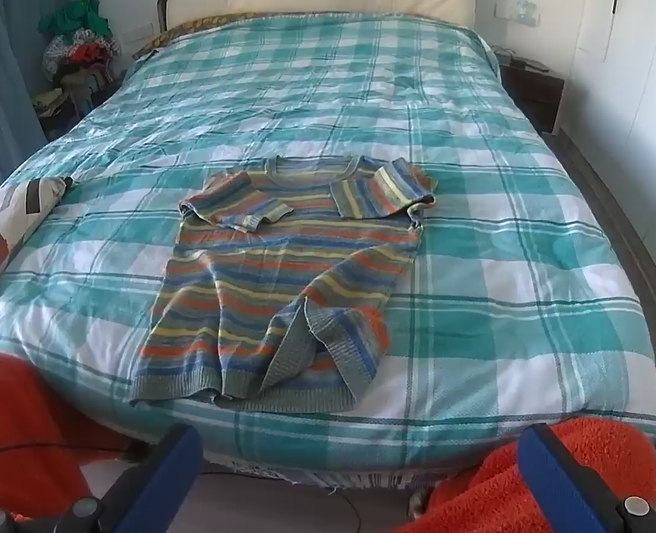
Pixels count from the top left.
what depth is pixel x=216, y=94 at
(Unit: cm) 121.0 cm
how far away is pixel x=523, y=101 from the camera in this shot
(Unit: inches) 61.4 in
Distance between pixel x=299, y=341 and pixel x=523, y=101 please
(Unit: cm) 178.5 cm
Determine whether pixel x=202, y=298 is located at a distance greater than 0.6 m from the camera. no
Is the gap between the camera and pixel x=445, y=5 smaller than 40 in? no
